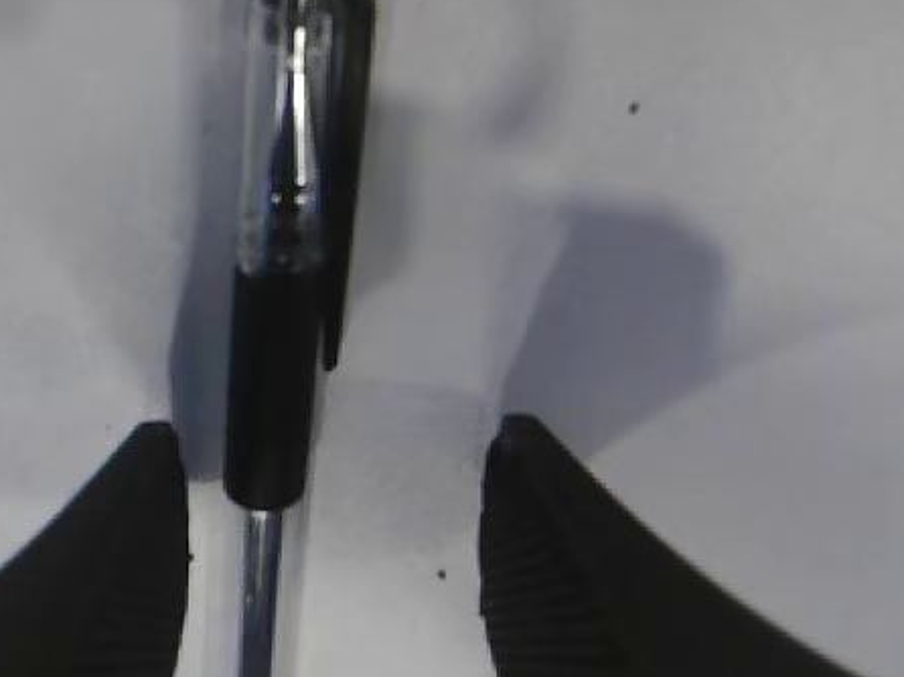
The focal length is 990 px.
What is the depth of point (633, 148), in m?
0.111
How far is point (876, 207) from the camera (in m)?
0.112
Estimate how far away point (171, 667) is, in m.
0.110
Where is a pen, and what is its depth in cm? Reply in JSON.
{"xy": [313, 13], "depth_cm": 10.1}
